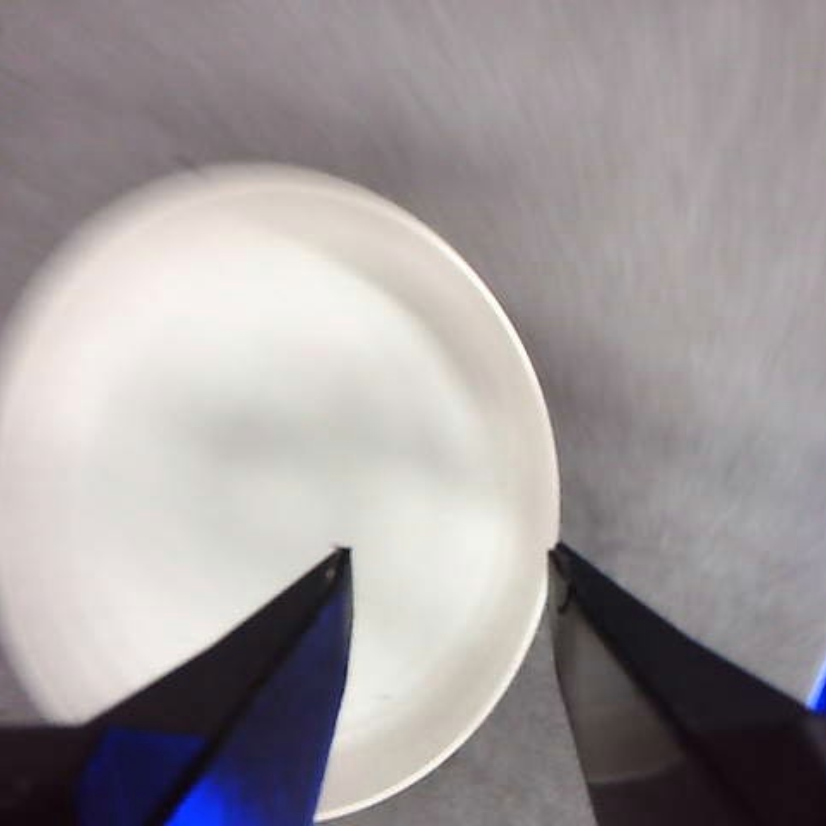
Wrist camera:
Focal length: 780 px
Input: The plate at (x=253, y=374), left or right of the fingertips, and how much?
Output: Left 72 mm
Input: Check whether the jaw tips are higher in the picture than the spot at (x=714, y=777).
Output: Yes
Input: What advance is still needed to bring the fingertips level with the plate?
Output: 155 mm
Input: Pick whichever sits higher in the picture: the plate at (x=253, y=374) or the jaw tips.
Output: The plate at (x=253, y=374)
